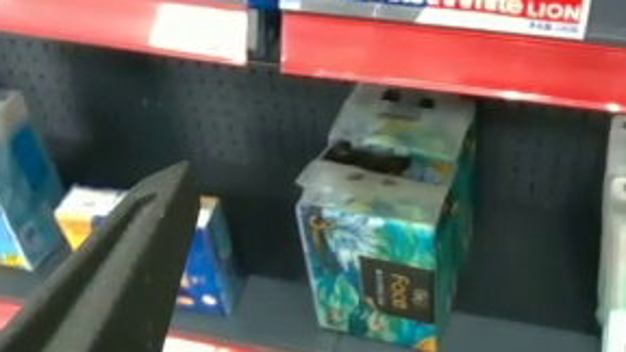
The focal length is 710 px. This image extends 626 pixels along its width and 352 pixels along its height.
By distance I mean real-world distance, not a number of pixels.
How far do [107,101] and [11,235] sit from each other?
251mm

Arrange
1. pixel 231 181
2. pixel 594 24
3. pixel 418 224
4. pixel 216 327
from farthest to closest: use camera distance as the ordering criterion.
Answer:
pixel 231 181 → pixel 216 327 → pixel 418 224 → pixel 594 24

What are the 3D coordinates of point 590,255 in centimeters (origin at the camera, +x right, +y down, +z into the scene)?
(32.9, 9.4, 80.2)

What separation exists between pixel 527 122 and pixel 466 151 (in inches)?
5.67

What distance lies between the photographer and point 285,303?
78.5 cm

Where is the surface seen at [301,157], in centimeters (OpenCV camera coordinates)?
(-1.0, -2.3, 94.2)

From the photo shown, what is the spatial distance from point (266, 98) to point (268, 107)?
12 millimetres

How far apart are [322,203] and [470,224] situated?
24.3cm

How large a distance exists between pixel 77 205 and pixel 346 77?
0.368 metres

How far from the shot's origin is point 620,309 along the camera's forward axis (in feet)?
2.157

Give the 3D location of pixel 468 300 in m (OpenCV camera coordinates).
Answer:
(0.174, 0.138, 0.766)

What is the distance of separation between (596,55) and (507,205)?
0.474 meters

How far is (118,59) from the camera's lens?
0.954 metres

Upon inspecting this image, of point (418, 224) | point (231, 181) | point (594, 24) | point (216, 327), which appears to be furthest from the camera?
point (231, 181)

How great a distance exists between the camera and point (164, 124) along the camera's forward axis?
995 mm

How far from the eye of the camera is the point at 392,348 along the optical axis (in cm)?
72.2

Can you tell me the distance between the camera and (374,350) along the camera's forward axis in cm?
72.1

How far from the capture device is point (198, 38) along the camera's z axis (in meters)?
0.504

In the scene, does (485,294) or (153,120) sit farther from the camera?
(153,120)

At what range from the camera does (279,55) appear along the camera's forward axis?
1.614 ft

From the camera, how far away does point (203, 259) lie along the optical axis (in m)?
0.719

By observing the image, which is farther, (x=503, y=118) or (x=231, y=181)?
(x=231, y=181)

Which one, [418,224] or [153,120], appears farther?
[153,120]
